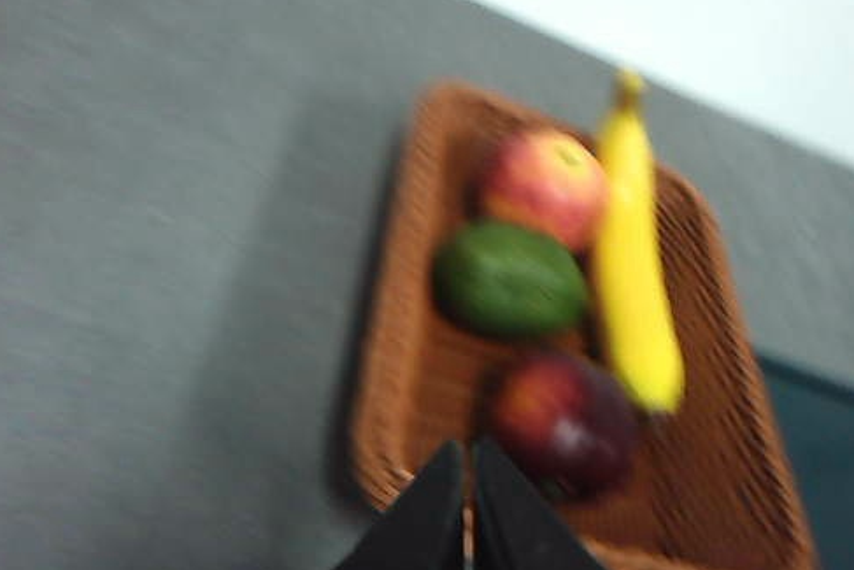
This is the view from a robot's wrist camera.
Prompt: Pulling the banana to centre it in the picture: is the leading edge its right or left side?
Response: left

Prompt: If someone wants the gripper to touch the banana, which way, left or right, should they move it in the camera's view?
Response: right

